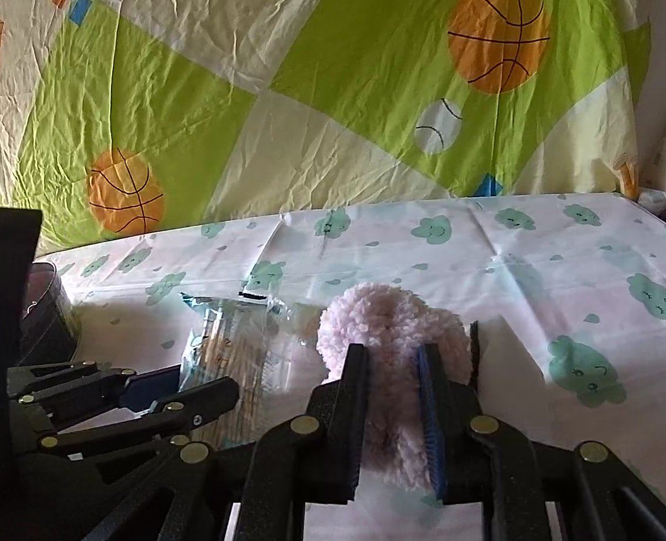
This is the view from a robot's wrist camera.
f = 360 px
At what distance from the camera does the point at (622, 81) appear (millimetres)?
About 288 mm from the camera.
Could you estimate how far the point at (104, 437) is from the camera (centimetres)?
It's 10.3 cm away.
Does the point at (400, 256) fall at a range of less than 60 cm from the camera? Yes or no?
Yes.
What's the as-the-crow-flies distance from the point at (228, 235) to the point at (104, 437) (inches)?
Estimated: 14.7 in.
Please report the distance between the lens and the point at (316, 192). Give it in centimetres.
Around 47.6 cm.
